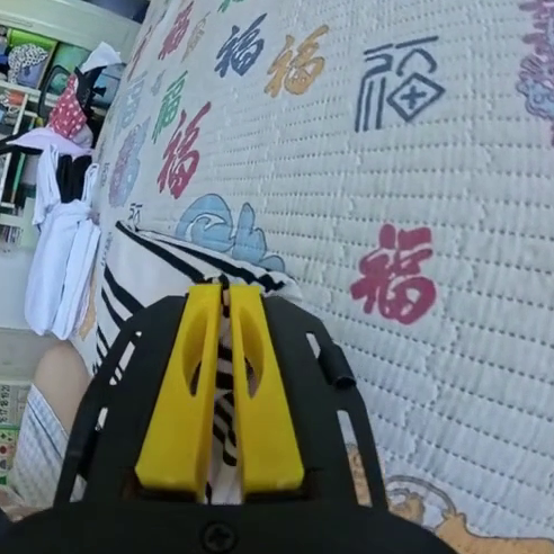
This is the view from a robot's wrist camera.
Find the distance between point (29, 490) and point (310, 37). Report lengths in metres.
roughly 0.762 m
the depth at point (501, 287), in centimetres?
roughly 11.7 cm
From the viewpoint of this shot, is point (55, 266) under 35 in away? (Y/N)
Y
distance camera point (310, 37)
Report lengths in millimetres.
roughly 218 mm
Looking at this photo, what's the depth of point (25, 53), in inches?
roughly 58.9 in
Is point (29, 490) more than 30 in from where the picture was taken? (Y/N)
N
